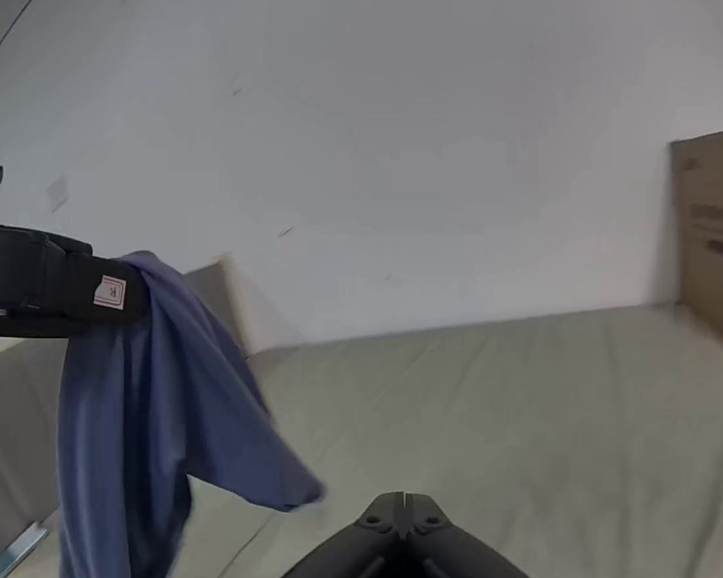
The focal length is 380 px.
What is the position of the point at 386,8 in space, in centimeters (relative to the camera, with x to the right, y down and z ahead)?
(5.2, -88.8, 98.8)

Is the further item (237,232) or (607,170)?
(237,232)

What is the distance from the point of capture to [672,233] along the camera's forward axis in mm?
878

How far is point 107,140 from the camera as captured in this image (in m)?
1.43

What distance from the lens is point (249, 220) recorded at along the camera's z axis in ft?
4.25

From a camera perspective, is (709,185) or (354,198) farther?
(354,198)

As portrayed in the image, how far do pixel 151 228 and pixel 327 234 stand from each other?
2.672 feet

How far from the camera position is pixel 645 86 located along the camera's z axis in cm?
80.5

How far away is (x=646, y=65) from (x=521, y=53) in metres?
0.39

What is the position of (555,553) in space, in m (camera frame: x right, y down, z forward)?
(0.205, 0.280, 0.298)

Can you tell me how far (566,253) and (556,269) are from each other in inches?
2.20

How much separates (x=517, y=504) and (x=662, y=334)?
654 millimetres

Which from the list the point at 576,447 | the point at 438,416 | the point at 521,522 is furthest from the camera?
the point at 438,416

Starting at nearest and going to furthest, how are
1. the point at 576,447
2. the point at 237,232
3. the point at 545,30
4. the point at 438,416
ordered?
the point at 576,447
the point at 438,416
the point at 545,30
the point at 237,232

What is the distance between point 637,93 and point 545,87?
287mm

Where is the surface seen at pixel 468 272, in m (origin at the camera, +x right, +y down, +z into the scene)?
(0.322, -0.054, 1.109)

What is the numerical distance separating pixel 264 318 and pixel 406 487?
1.00 metres

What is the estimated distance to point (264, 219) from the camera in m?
1.28

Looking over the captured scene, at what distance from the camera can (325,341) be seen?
129.5cm

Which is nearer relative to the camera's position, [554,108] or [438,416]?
[438,416]

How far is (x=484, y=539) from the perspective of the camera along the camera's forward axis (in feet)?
1.15

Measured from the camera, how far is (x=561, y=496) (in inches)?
14.77

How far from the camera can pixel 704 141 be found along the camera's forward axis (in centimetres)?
63.2
